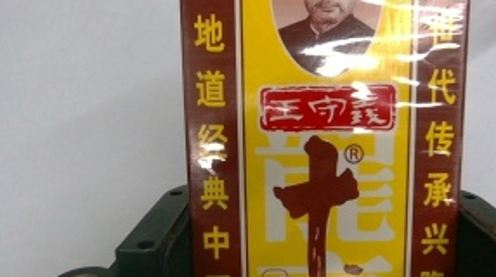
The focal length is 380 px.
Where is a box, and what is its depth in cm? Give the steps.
Location: (325, 59)
Edge pixels: (189, 188), (458, 188)
Size in pixels = 458 - 189 = 269 px
Actual size: about 5.7 cm
Depth = focal length * actual size / size in pixels = 380 * 5.7 / 269 = 8.1 cm
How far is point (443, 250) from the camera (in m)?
0.081
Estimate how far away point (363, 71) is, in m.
0.076
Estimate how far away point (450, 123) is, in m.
0.077
